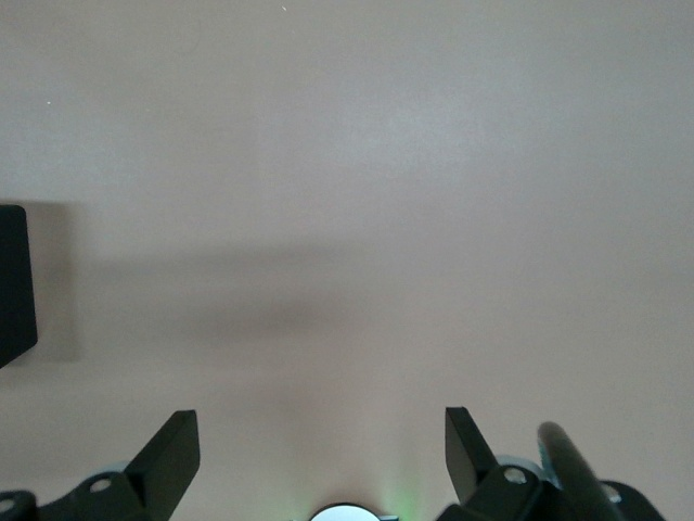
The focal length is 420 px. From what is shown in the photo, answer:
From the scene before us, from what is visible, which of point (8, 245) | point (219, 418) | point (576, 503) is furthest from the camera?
point (219, 418)

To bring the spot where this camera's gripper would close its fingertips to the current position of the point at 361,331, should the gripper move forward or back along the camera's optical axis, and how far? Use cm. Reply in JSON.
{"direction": "forward", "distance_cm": 49.5}

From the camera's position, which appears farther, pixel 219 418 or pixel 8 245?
pixel 219 418

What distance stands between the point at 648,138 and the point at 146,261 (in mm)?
765

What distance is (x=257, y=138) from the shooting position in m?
0.605

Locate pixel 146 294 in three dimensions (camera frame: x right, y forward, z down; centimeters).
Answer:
(-31.6, 65.1, 5.1)

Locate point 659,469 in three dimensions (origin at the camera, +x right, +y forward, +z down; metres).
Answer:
(0.523, 0.701, 0.349)

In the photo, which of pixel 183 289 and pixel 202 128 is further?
pixel 183 289

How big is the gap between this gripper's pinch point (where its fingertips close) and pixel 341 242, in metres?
0.477

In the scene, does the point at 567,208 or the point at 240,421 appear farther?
the point at 240,421

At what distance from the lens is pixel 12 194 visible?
622 mm

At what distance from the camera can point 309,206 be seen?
2.043 ft

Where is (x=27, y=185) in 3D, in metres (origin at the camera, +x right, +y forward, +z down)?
(-0.481, 0.620, -0.115)

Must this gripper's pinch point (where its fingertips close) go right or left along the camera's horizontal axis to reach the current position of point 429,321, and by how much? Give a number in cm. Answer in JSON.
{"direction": "right", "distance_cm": 13.6}

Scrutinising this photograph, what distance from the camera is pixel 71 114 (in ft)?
1.968

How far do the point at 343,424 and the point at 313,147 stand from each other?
445 mm

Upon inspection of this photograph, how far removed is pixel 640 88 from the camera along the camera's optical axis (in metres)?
0.587

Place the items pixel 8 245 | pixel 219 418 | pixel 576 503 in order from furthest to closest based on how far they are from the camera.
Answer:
pixel 219 418 > pixel 8 245 > pixel 576 503

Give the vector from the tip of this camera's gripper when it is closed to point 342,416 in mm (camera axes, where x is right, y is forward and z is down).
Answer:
(-2, 524, 193)

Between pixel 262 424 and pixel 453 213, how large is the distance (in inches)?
18.05

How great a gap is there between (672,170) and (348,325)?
1.741 ft

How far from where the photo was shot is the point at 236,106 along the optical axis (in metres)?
0.597

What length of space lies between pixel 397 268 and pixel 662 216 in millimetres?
403

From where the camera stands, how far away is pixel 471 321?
0.655 m

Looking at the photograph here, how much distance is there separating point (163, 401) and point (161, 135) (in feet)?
1.383

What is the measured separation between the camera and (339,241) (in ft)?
2.074

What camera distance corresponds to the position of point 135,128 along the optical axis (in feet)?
1.979
